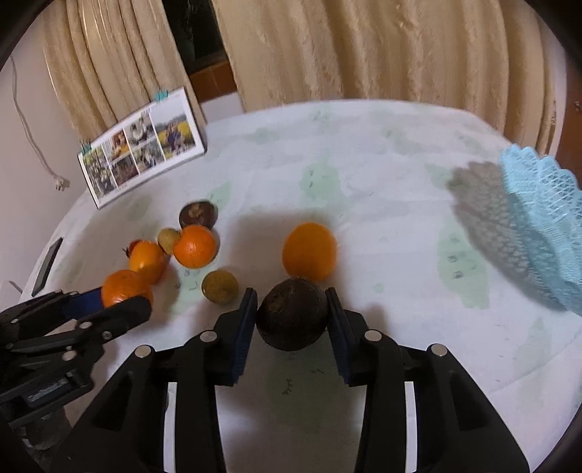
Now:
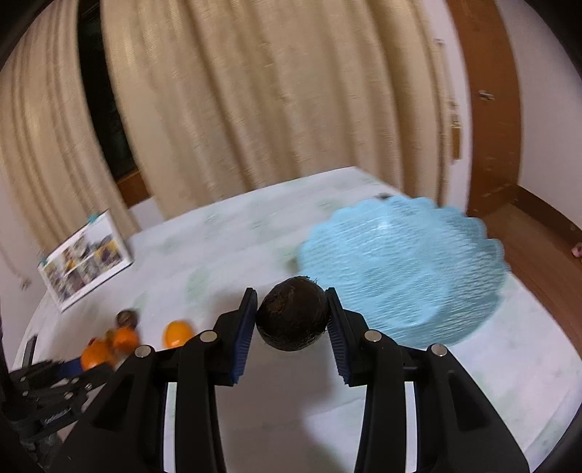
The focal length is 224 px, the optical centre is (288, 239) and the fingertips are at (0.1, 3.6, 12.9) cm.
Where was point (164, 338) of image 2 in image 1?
[288, 244]
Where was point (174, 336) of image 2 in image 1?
[311, 241]
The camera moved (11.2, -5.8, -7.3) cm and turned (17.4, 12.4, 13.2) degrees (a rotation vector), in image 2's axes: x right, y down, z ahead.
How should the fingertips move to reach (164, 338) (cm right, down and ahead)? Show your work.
Match in image 1: (288, 244)
Lens distortion: too large to triangulate
Depth by eye ≈ 20.3 cm
Right of the camera ≈ -13.7 cm
Down from the camera ≈ 11.0 cm
From the fingertips = (right, down, depth) − fingertips = (-13.7, 11.0, 20.3) − (0.1, 3.6, 12.9) = (-13.8, 7.4, 7.4) cm
Between the fingers? no
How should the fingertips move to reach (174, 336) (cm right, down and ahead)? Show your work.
Match in image 1: (311, 241)
Lens distortion: too large to triangulate
Depth by eye ≈ 20.2 cm
Right of the camera ≈ -12.3 cm
Down from the camera ≈ 10.4 cm
From the fingertips = (right, down, depth) − fingertips = (-12.3, 10.4, 20.2) − (0.1, 3.6, 12.9) = (-12.4, 6.8, 7.3) cm
Between the fingers? no
